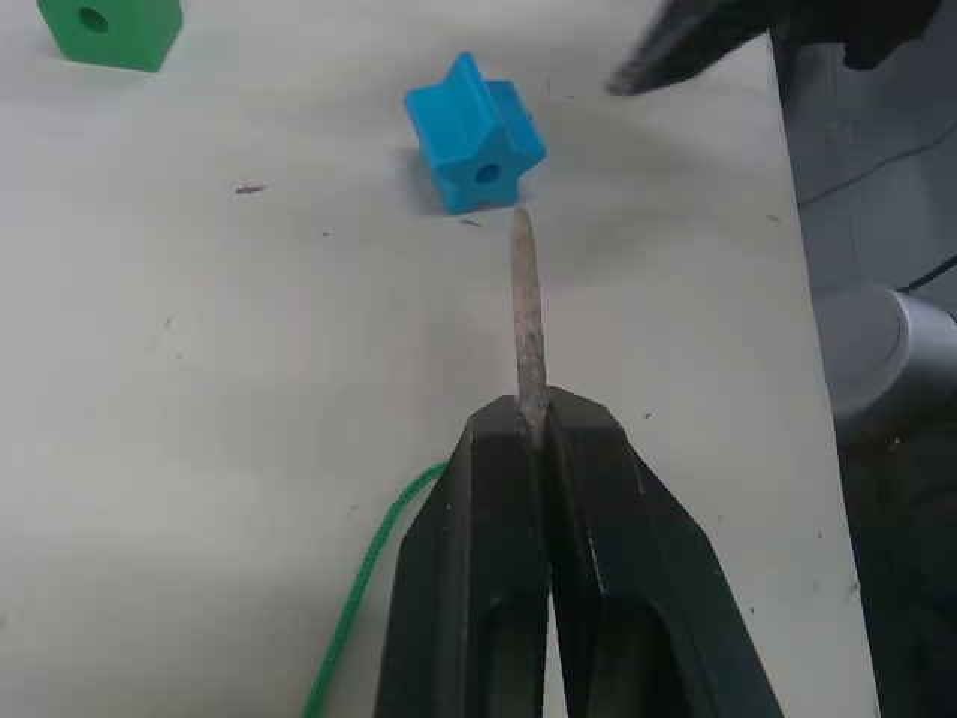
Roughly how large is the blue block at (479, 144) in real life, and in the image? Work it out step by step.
Actual size ~ 3.7 cm
Edges: (447, 76), (507, 203)
Size in pixels = sqrt((507 - 447)**2 + (203 - 76)**2) = 140 px
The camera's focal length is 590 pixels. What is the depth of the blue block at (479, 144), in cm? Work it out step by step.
Depth = focal length * actual size / size in pixels = 590 * 3.7 / 140 = 15.6 cm
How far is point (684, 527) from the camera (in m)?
0.067
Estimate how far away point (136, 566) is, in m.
0.111
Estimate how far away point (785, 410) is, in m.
0.149
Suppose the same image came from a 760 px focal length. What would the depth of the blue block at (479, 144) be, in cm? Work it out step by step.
Depth = focal length * actual size / size in pixels = 760 * 3.7 / 140 = 20.1 cm
